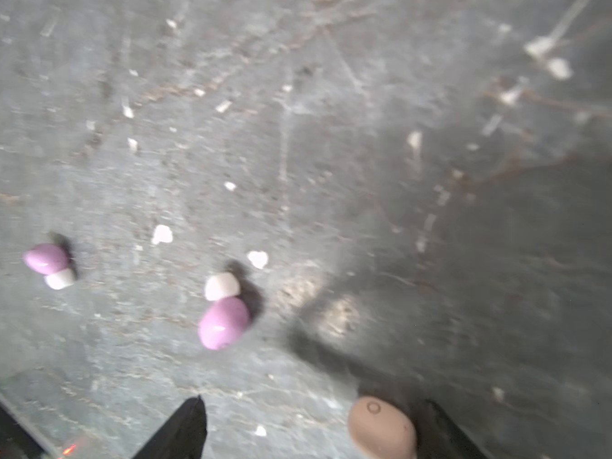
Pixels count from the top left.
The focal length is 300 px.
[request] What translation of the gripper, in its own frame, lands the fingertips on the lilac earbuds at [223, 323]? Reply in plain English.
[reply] Looks like 34 millimeters to the left, 14 millimeters up and 23 millimeters forward.
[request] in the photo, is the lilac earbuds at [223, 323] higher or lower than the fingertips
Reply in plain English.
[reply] The lilac earbuds at [223, 323] is higher in the photo.
